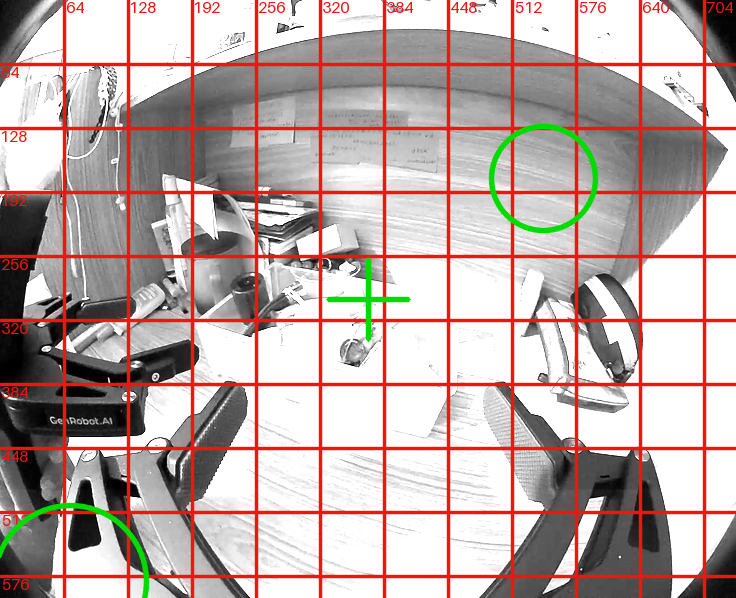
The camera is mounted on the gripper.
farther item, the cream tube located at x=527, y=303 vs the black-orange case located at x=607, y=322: cream tube
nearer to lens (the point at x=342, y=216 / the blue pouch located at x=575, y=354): blue pouch located at x=575, y=354
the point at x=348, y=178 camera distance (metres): 0.42
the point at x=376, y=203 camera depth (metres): 0.42
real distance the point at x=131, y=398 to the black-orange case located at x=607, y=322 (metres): 0.41
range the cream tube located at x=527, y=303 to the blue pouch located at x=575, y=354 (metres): 0.12
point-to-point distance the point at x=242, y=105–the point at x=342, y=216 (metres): 0.30
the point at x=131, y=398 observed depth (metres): 0.08
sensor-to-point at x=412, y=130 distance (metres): 0.35
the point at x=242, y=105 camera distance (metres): 0.40
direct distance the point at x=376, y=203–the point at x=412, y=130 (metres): 0.13
